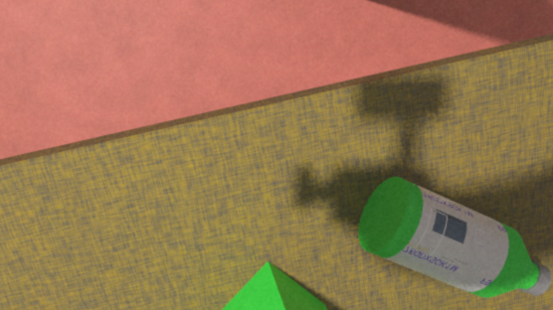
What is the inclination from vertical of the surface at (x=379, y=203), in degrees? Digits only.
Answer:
0
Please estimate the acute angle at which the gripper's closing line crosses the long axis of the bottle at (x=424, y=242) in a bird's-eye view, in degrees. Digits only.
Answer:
25
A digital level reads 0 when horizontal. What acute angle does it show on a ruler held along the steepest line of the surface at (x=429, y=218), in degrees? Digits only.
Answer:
32
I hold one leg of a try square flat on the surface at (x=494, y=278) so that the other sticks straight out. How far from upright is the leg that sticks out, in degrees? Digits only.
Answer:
11
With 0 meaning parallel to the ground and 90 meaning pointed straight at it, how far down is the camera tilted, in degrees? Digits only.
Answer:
71
